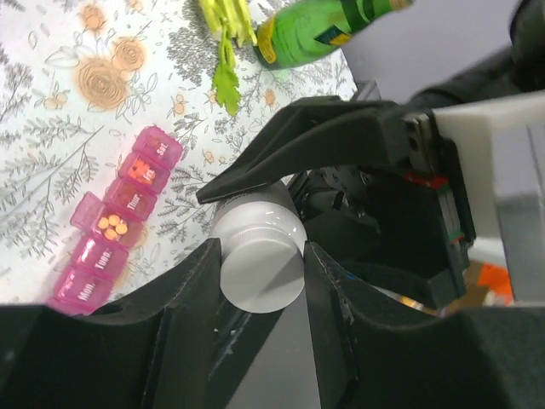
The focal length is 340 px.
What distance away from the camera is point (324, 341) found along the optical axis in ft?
0.299

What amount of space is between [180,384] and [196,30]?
0.374 m

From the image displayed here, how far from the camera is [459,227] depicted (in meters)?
0.139

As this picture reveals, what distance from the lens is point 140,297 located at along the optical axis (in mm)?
83

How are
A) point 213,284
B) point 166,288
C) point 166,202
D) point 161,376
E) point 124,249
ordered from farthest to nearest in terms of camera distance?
point 166,202 > point 124,249 > point 213,284 > point 166,288 > point 161,376

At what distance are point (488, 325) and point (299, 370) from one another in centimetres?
55.0

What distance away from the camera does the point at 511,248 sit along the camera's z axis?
8.7cm

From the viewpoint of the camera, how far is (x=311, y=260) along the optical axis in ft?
0.409

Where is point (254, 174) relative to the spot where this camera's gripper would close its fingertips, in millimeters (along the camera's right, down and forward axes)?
(-5, -35, 21)

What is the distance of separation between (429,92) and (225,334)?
1.160 feet

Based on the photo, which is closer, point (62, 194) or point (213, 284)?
point (213, 284)

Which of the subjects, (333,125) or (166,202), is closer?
(333,125)

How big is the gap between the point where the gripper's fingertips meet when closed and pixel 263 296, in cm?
2.2

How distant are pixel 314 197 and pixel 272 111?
0.134m

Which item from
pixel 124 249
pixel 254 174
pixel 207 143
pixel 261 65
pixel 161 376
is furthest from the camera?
pixel 261 65

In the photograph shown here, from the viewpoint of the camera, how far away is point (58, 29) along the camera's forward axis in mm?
273

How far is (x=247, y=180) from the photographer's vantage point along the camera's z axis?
6.82 inches

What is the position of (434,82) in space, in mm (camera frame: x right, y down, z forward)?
(284, -211, 556)

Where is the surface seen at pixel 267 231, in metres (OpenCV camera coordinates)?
(0.001, 0.010, 0.146)

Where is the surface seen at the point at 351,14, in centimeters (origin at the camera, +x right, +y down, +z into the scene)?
(8.7, -19.6, 33.7)

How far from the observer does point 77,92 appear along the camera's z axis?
0.285 meters

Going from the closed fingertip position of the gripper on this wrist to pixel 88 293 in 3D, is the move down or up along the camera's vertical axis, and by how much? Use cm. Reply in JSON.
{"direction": "down", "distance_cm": 5.4}

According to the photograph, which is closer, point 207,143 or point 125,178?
point 125,178

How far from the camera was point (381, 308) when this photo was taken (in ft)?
0.246

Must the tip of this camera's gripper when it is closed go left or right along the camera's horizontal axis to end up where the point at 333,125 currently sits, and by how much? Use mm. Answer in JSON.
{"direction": "right", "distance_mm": 28}

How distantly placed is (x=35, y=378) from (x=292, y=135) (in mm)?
164

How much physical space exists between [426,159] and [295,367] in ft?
1.540
